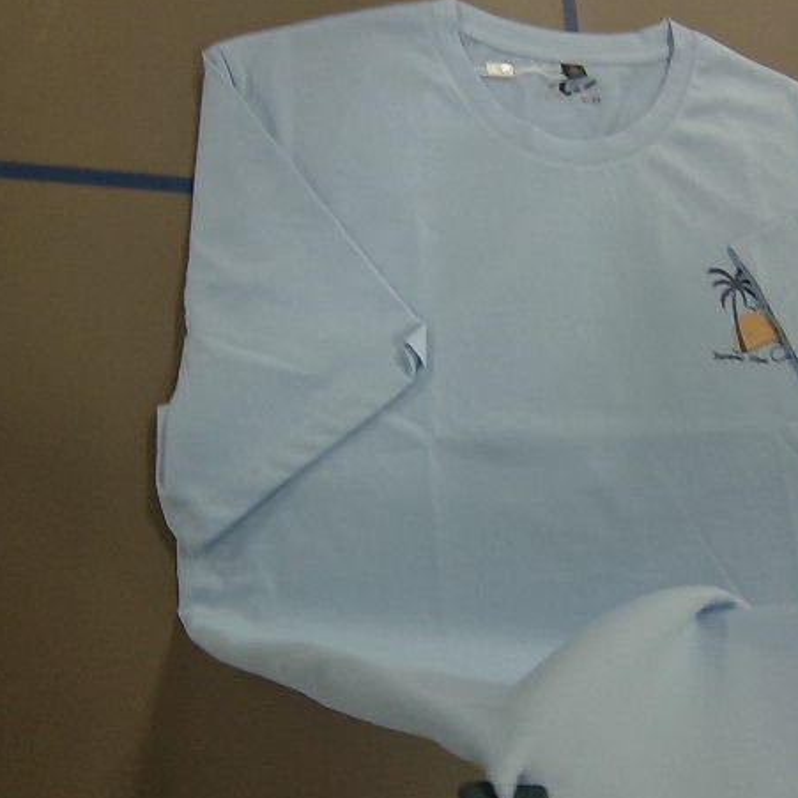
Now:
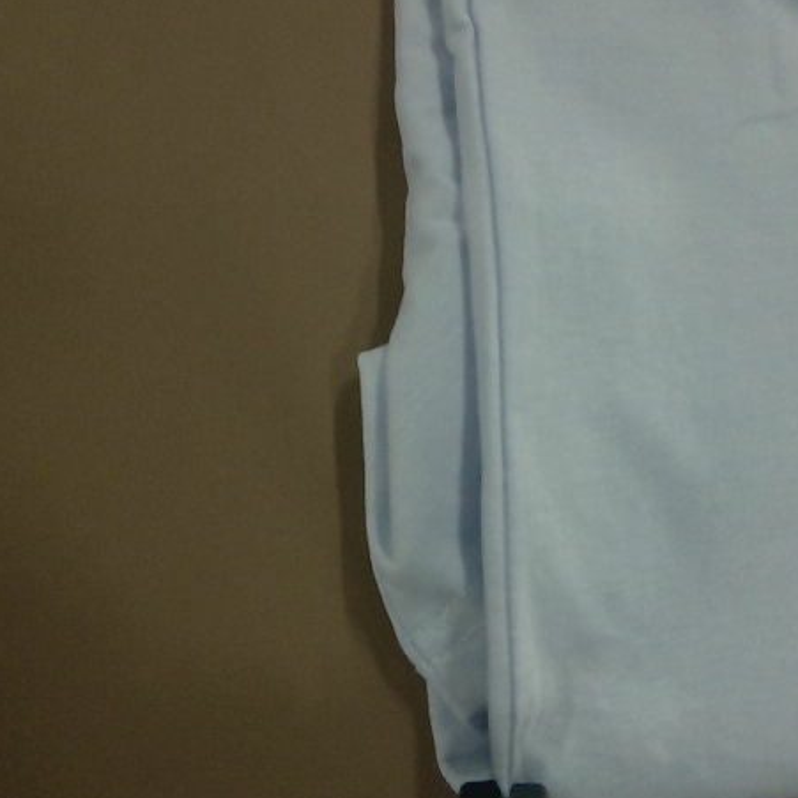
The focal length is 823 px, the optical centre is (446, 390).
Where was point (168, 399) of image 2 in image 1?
[101, 471]
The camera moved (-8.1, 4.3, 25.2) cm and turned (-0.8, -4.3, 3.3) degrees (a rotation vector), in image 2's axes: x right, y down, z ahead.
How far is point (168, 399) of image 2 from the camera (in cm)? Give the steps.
In image 1: (101, 471)
Lens distortion: small
Corrected for the turn = (101, 471) rotated by (0.8, 4.3, -3.3) degrees = (177, 475)
Disparity in y = 475 − 399 = 76 px
Pixels from centre = 475 − 390 = 85 px
Depth = (focal length × move down − pixels from centre × move ahead) ÷ disparity = (823 × 4.3 − 85 × 25.2) ÷ 76 = (3538.9 − 2142) ÷ 76 = 1396.9 ÷ 76 = 18.4 cm
